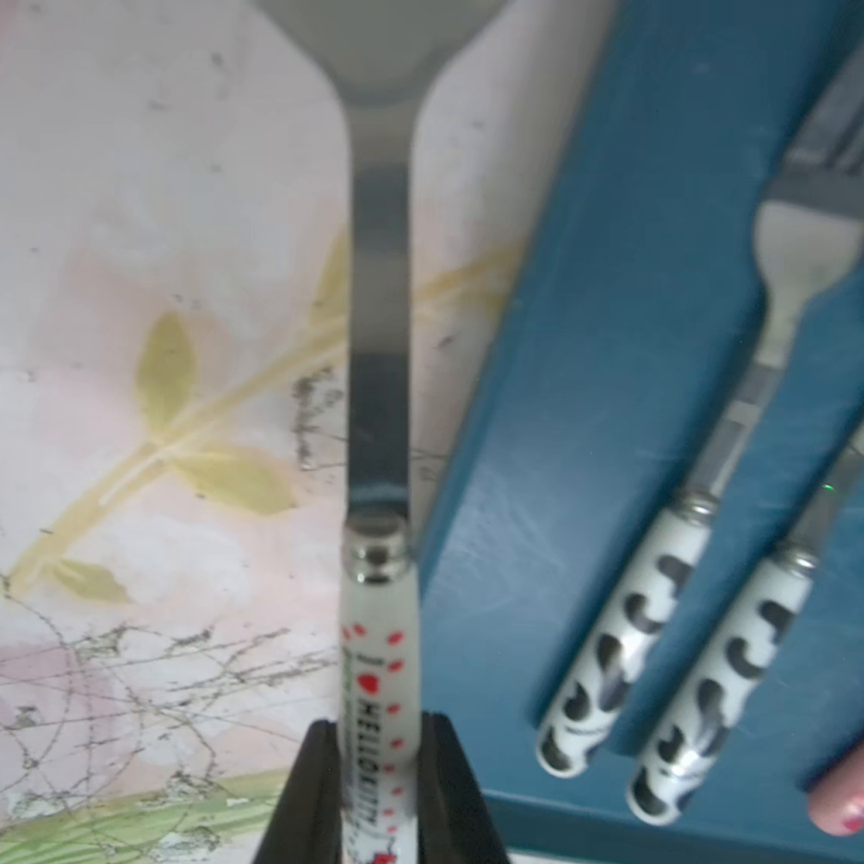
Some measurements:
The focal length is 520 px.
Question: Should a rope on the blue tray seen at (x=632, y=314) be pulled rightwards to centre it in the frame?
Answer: no

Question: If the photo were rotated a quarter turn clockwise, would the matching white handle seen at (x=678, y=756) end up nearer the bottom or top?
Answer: bottom

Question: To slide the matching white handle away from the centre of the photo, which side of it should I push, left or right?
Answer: left

